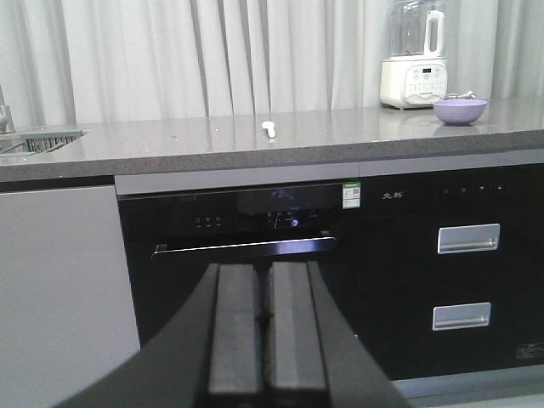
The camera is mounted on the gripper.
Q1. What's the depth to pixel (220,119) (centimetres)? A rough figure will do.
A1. 152 centimetres

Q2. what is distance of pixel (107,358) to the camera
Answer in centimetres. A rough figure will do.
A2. 111 centimetres

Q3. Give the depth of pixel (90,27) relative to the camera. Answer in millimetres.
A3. 1518 millimetres

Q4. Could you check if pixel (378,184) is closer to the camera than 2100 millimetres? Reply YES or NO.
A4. YES

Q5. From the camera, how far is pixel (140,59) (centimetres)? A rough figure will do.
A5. 154 centimetres

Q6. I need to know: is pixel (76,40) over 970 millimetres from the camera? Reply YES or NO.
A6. YES

